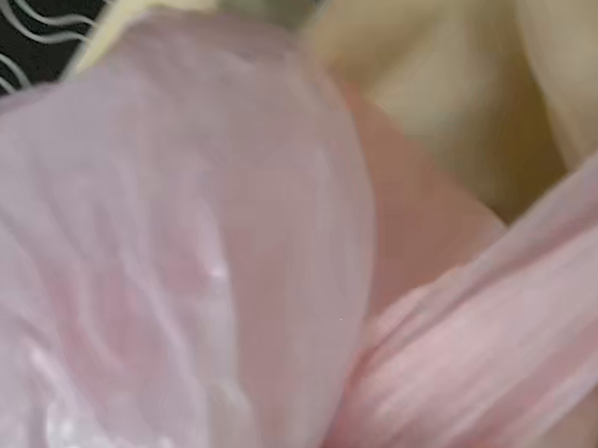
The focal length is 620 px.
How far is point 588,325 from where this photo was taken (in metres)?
0.089

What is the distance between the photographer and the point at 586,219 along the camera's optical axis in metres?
0.085

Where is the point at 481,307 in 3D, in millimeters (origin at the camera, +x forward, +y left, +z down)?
(88, -23, 11)

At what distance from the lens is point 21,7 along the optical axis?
25.3 cm

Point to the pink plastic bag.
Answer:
(106,350)

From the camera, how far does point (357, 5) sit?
0.155 metres

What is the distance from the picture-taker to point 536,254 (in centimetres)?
8.6

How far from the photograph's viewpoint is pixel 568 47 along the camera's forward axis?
0.152 meters

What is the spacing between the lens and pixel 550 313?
88mm

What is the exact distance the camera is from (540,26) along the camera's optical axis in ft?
0.508

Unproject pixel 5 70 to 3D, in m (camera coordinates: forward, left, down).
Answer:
(0.248, 0.124, -0.060)
